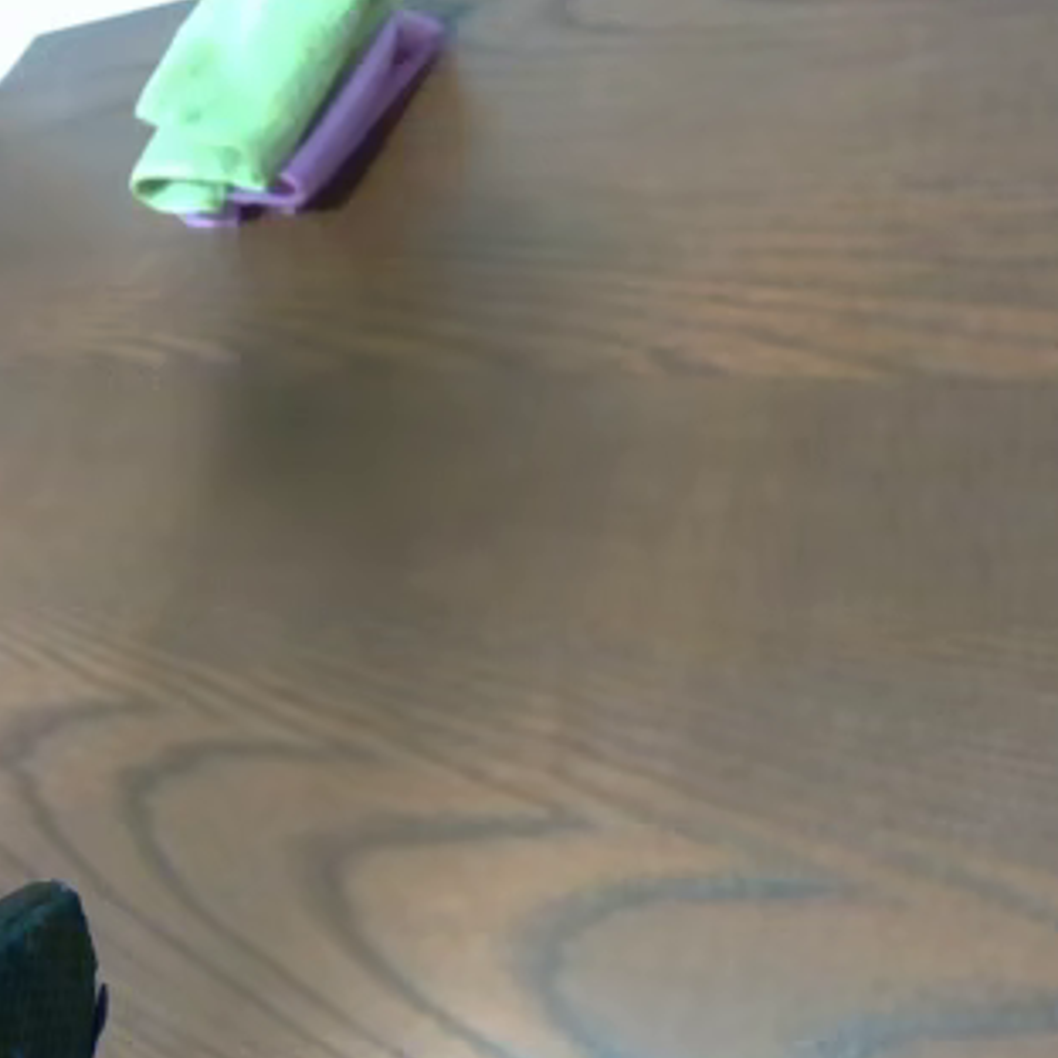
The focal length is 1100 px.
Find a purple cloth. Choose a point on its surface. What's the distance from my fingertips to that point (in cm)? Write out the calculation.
Where the fingertips would meet: at (608, 965), depth ≈ 9.5 cm
Purple cloth: at (405, 45), depth ≈ 63.4 cm
Ahead = object depth − fingertip depth = 63.4 − 9.5 = 53.9 cm
Right of the fingertips ≈ -11.9 cm
Down from the fingertips ≈ -33.3 cm
Distance = √(ahead² + right² + down²) = √(53.9² + (-11.9)² + (-33.3)²) = 64.5 cm
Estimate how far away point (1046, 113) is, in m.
0.421
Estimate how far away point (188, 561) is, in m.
0.511
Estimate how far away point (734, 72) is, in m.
0.514
